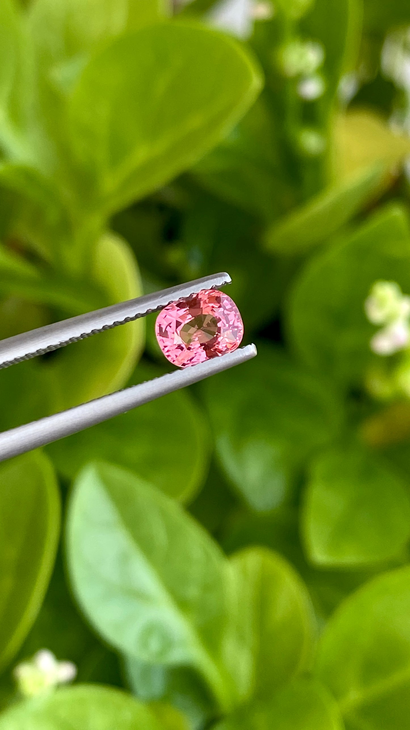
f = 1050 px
camera depth of the small white flower bud at 42,674 (cm):
12
estimated depth of the green leaf at 148,574 (cm):
14
the point at 68,4 depth value (cm):
16
point-to-point distance the small white flower bud at 42,674–the point at 68,4 (cm):
10
Euclidean distance the point at 103,70 to the green leaf at 148,574 (cm):
7
